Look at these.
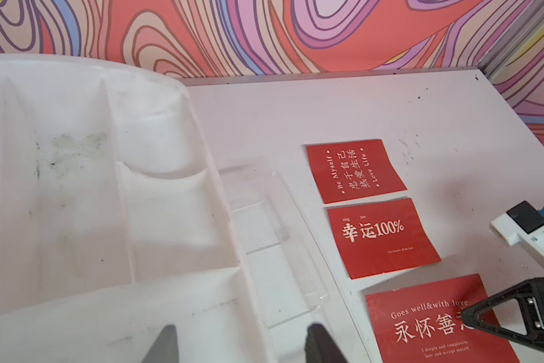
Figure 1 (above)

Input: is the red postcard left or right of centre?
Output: right
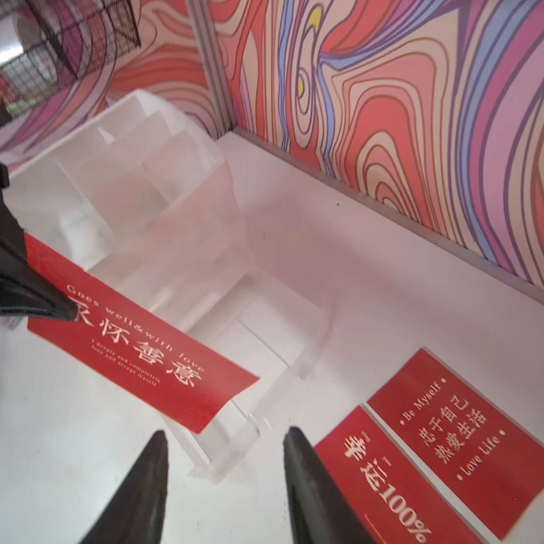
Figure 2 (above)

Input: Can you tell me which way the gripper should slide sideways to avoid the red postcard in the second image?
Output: right
